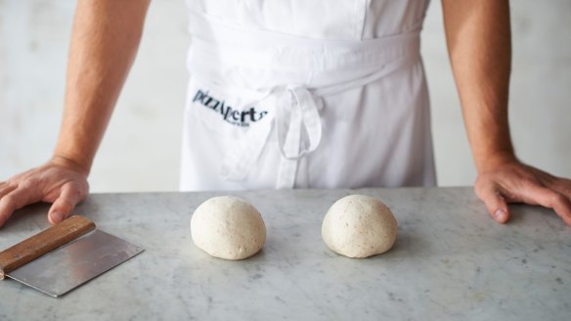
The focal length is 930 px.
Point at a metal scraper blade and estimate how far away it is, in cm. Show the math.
Location: (75, 263)
Opposite edges: (16, 280), (142, 248)
Size in pixels = sqrt((142 - 16)^2 + (280 - 248)^2) = 130 px
Real size: about 15.2 cm
Depth = focal length * real size / size in pixels = 930 * 15.2 / 130 = 108.7 cm
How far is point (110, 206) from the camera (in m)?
1.243
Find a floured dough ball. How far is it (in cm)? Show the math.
Location: (359, 227)
Opposite edges: (322, 225), (397, 228)
Size in pixels = sqrt((397 - 322)^2 + (228 - 225)^2) = 75 px
Real size: about 9.0 cm
Depth = focal length * real size / size in pixels = 930 * 9.0 / 75 = 111.6 cm
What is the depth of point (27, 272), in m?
1.070
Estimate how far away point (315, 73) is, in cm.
130.8
